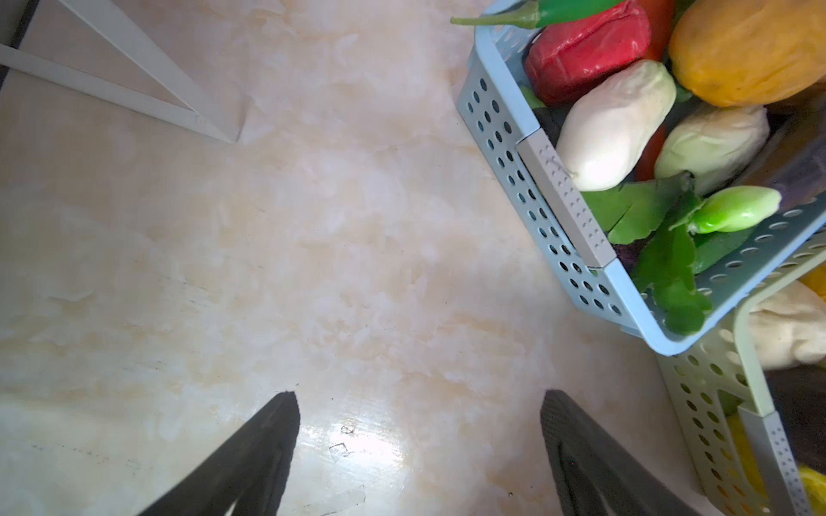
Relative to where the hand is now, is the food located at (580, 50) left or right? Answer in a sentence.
In the photo, the food located at (580, 50) is found to the right of the gripper.

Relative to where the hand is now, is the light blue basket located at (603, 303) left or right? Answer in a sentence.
In the photo, the light blue basket located at (603, 303) is found to the right of the gripper.

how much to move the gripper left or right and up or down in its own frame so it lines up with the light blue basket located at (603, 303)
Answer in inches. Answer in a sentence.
The alignment correction needed for the light blue basket located at (603, 303) in the end effector's frame is 5.1 in right and 1.4 in down.

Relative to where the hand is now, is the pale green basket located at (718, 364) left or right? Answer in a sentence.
In the photo, the pale green basket located at (718, 364) is found to the right of the gripper.

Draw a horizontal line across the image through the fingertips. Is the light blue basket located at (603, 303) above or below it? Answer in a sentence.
The light blue basket located at (603, 303) appears above the fingertips in the image.

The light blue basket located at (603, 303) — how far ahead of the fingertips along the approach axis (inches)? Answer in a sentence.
The fingertips would draw even with the light blue basket located at (603, 303) after a forward move of 3.9 in.

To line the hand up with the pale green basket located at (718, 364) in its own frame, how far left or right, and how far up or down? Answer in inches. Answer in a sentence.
The sideways and vertical offset from the gripper's axis to the pale green basket located at (718, 364) is 8.2 in right and 2.7 in down.

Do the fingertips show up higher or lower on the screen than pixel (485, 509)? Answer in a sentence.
In the picture, the fingertips appear higher than pixel (485, 509).

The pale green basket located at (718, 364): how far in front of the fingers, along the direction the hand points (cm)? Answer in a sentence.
For the fingertips to be even with the pale green basket located at (718, 364), the arm must advance 7.8 cm.

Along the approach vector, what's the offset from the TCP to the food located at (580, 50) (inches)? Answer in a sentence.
The remaining forward travel before the fingers are even with the food located at (580, 50) is 6.6 in.

